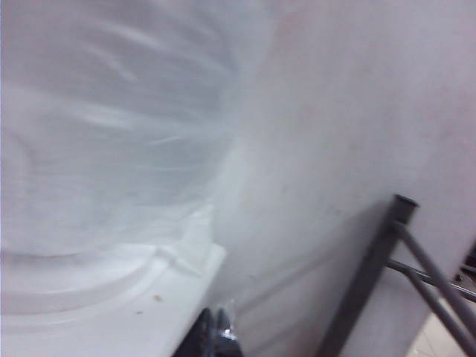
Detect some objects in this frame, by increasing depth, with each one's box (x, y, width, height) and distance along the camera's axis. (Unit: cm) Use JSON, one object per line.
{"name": "translucent plastic bag", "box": [1, 0, 270, 256], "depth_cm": 16.2}
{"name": "black metal rack", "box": [316, 195, 160, 162], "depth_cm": 35.1}

